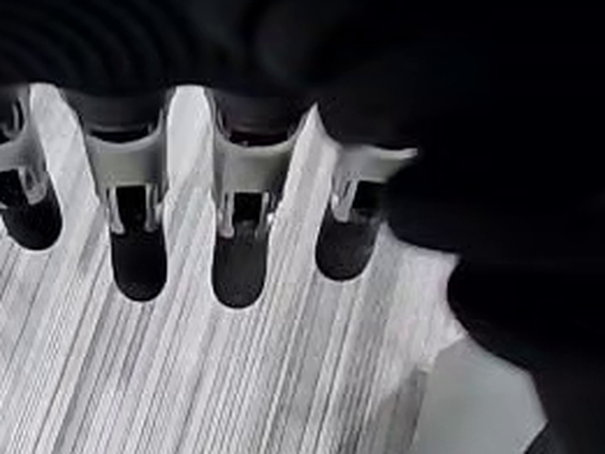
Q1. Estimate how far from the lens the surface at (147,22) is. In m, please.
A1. 0.086 m.

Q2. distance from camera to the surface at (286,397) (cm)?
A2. 64.2 cm.

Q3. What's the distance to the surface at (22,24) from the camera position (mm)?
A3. 86 mm.

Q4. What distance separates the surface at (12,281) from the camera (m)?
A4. 0.596 m.

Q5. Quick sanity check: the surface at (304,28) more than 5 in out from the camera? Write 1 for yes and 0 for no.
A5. 0

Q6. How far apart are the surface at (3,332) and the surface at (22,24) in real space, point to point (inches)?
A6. 21.5 in.

